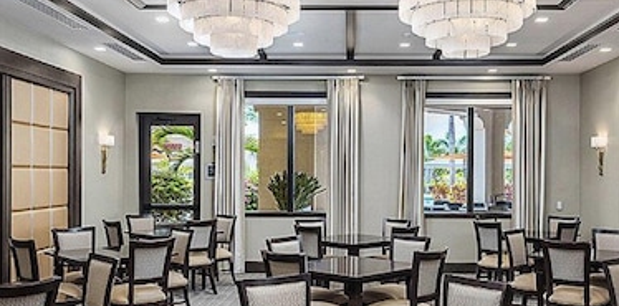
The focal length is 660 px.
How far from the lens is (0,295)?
11.6 ft

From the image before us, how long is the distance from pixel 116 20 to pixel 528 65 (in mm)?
5450

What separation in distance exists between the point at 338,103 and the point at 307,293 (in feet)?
21.1

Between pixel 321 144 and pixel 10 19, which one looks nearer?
pixel 10 19

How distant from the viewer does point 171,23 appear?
741cm

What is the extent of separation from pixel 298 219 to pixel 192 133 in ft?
6.95

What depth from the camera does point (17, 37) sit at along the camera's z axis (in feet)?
23.2

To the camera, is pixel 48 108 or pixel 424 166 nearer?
pixel 48 108

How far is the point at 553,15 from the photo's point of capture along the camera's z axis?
6.77 meters

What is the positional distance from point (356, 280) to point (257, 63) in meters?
5.04

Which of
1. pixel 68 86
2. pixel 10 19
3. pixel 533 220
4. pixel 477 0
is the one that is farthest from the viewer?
pixel 533 220

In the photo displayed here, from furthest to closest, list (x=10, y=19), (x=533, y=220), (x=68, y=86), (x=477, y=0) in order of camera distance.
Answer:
(x=533, y=220)
(x=68, y=86)
(x=10, y=19)
(x=477, y=0)

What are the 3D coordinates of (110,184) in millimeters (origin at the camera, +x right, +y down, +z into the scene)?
(-2856, 461, 9671)

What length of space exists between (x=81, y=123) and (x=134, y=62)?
1135 mm

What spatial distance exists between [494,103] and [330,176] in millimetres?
2805

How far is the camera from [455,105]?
1037cm

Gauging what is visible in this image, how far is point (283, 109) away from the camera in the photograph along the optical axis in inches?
426

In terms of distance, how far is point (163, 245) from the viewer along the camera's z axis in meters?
6.01

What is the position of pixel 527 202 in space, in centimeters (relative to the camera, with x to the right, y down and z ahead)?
(332, 75, 990)

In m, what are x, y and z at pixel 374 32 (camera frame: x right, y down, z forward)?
(0.77, -1.40, 7.80)

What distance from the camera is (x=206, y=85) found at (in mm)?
10339

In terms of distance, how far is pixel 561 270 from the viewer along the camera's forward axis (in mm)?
5840

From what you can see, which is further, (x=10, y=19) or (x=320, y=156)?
(x=320, y=156)
